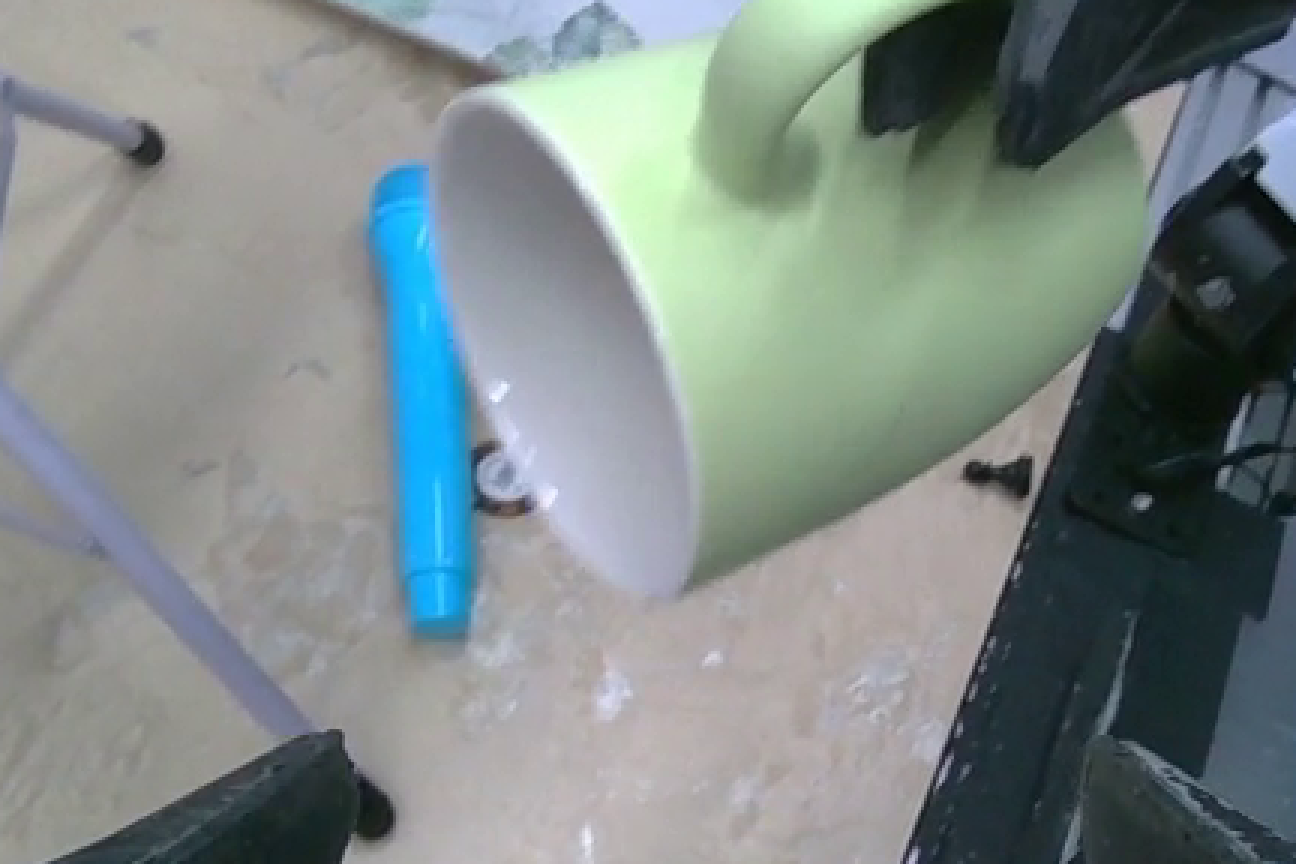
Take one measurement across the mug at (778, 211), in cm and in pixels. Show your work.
Actual span ≈ 6.8 cm
Opposite edges: (697, 40), (905, 479)
Apparent span = sqrt((905 - 697)^2 + (479 - 40)^2) = 486 px
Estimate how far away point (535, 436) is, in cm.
21.7
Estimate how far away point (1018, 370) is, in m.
0.20
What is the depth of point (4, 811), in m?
0.47
